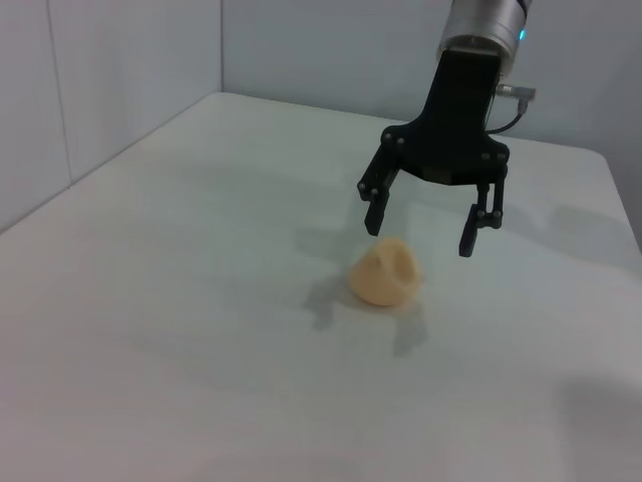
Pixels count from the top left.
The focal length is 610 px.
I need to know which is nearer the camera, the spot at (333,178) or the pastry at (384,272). pastry at (384,272)
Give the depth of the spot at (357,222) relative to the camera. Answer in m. 0.631
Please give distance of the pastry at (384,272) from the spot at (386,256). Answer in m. 0.016
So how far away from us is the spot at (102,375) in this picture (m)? 0.416
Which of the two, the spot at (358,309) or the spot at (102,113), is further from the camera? spot at (102,113)
